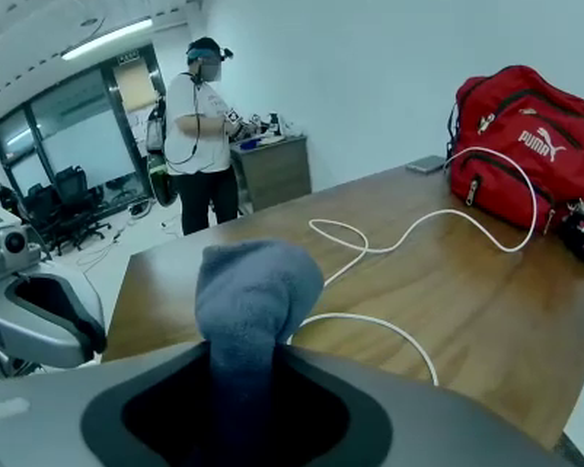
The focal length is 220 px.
The blue-grey cloth at [249, 287] lies at roughly 9.8 centimetres from the camera.
The distance between the camera and point [345, 82] comes out to 97.6 centimetres.
Between point [102, 271] and the blue-grey cloth at [249, 287], the distance is 268.9 centimetres.
In the real scene, point [318, 48] and point [102, 234] are separated by 354.9 centimetres, point to point.
The estimated distance from point [428, 99] to point [109, 159] is 447.1 centimetres.
The distance between the camera and point [358, 207] comes out to 48.5 centimetres.
Measured in 3D, the distance from point [358, 207] to point [345, 82] is 84.5 centimetres.
